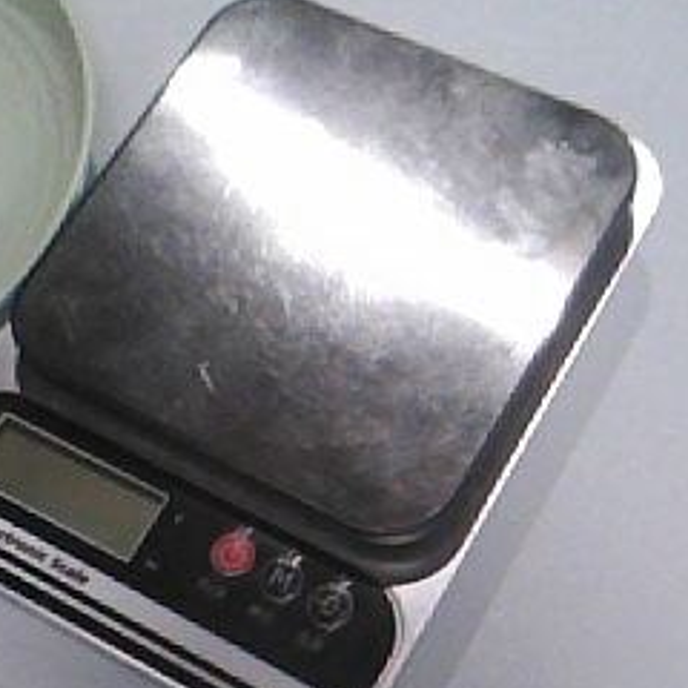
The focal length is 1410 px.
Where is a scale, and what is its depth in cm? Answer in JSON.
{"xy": [233, 448], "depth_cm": 36.5}
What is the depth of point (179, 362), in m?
0.377
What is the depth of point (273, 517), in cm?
36.9
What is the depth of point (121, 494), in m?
0.377
